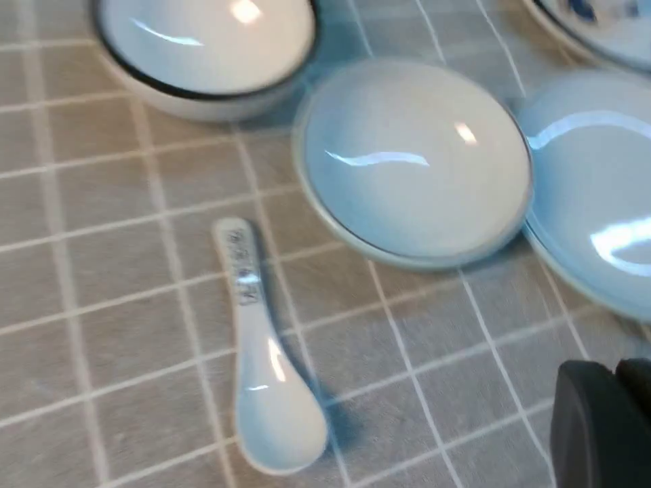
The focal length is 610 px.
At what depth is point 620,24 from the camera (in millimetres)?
455

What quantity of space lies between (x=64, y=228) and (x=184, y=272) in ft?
0.203

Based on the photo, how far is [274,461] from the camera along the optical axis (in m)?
0.276

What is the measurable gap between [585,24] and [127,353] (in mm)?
396

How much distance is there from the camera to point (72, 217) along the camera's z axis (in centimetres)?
31.8

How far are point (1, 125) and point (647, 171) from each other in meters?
0.387

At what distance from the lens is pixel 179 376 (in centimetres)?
29.2

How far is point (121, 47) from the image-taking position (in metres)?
0.319

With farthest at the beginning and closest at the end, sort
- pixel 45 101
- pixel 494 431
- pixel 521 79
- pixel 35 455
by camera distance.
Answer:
pixel 521 79 > pixel 45 101 > pixel 494 431 > pixel 35 455

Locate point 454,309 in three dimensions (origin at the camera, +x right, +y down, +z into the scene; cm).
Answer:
(7.1, 3.6, 33.3)

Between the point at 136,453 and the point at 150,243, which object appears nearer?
the point at 136,453

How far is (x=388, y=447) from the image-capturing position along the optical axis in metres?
0.294

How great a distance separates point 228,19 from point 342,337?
0.196 metres

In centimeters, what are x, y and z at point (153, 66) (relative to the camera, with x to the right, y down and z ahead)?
(-9.0, -9.4, 33.4)

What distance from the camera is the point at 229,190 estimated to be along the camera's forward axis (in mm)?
341

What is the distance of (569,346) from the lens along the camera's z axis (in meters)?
0.335

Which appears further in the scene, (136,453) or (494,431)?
(494,431)

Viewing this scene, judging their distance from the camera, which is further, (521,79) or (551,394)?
(521,79)

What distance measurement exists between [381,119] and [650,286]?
19.1 cm

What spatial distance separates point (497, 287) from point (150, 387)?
19.1 centimetres

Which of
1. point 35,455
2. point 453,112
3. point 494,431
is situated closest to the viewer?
point 35,455

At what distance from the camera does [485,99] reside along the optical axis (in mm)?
378

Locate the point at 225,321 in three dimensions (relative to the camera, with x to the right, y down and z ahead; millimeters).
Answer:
(-49, 39, 307)
